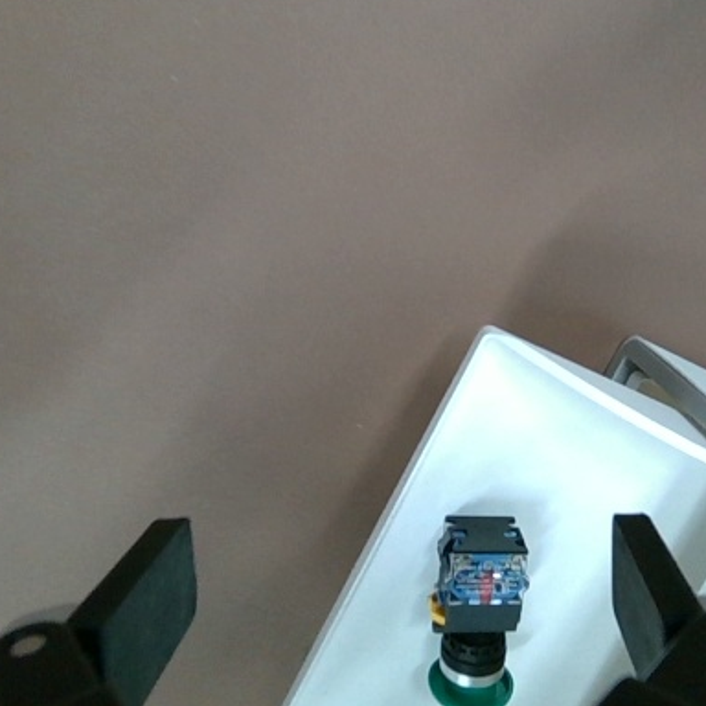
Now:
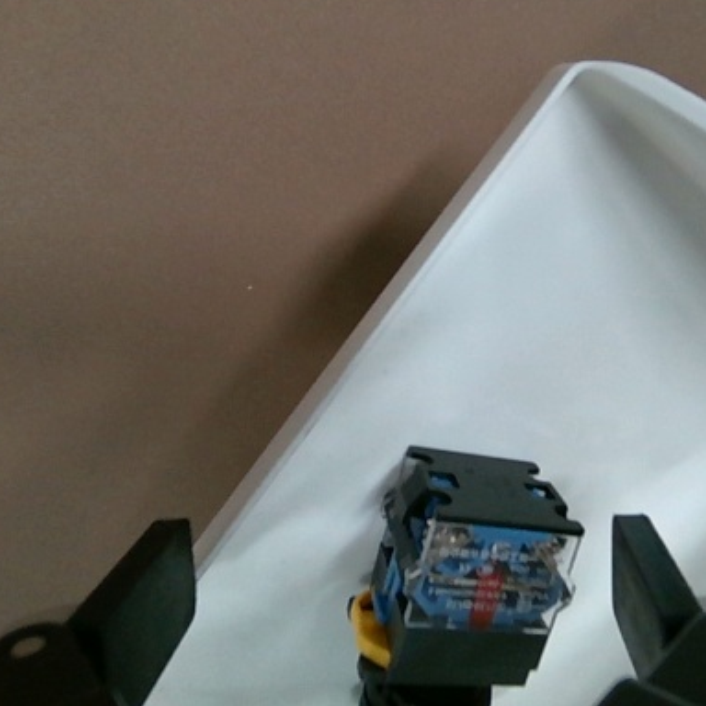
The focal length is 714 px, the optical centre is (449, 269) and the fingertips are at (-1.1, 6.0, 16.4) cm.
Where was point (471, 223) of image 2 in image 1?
[454, 408]
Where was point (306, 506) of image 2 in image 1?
[396, 553]
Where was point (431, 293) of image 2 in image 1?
[442, 445]
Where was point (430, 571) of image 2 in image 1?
[456, 577]
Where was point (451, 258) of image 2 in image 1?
[448, 426]
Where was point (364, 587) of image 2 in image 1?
[434, 591]
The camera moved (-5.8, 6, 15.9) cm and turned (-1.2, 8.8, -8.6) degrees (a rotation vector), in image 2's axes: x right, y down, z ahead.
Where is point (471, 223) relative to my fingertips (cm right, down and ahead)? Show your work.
Match in image 1: (454, 408)
Lens distortion: small
Without the rotation = (454, 408) rotated by (1.2, -8.8, 8.6) degrees = (324, 385)
Parallax in y = 385 - 223 = 162 px
Pixels from centre = 385 - 269 = 116 px
Depth = (focal length * move down - pixels from centre * move ahead) / parallax = (714 * 6 - 116 * 15.9) / 162 = (4284 - 1844.4) / 162 = 2439.6 / 162 = 15.1 cm
Right of the camera = (x - centre x) * depth / focal length = (471 - 449) * 15.1 / 714 = 0.5 cm
Down from the camera = (y - centre y) * depth / focal length = (223 - 269) * 15.1 / 714 = -1.0 cm
Offset = (right, down, depth) - fingertips = (0.5, -1.0, 15.1) - (-1.1, 6.0, 16.4) = (1.6, -7.0, -1.3) cm
Would the fingertips close on that exact spot? no
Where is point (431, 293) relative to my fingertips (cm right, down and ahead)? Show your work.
Match in image 1: (442, 445)
Lens distortion: small
Without the rotation = (442, 445) rotated by (1.2, -8.8, 8.6) degrees = (306, 421)
Parallax in y = 421 - 293 = 128 px
Pixels from centre = 421 - 269 = 152 px
Depth = (focal length * move down - pixels from centre * move ahead) / parallax = (714 * 6 - 152 * 15.9) / 128 = (4284 - 2416.8) / 128 = 1867.2 / 128 = 14.6 cm
Right of the camera = (x - centre x) * depth / focal length = (431 - 449) * 14.6 / 714 = -0.4 cm
Down from the camera = (y - centre y) * depth / focal length = (293 - 269) * 14.6 / 714 = 0.5 cm
Offset = (right, down, depth) - fingertips = (-0.4, 0.5, 14.6) - (-1.1, 6.0, 16.4) = (0.7, -5.5, -1.8) cm
Would the fingertips close on that exact spot? no
